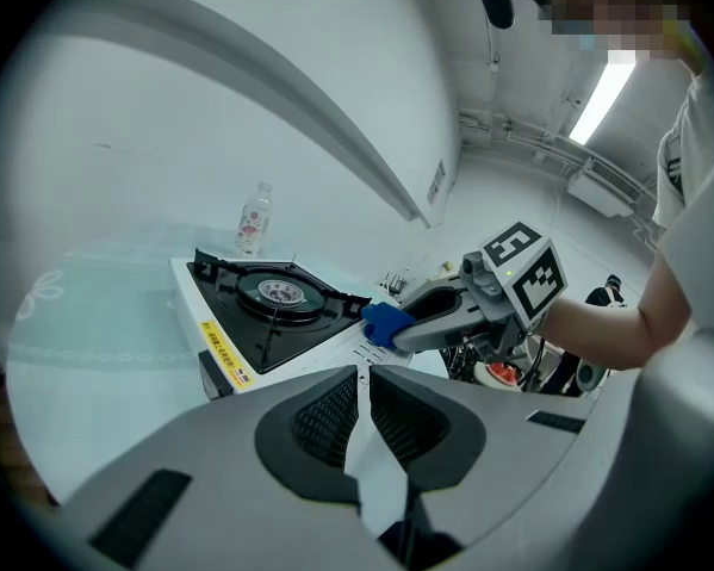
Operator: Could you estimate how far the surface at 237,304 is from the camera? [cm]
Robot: 18
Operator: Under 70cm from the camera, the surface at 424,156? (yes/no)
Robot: no
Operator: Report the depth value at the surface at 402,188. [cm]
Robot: 151
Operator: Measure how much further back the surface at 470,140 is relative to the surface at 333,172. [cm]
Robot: 106
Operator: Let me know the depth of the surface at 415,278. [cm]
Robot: 281
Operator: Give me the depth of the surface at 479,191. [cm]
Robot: 231
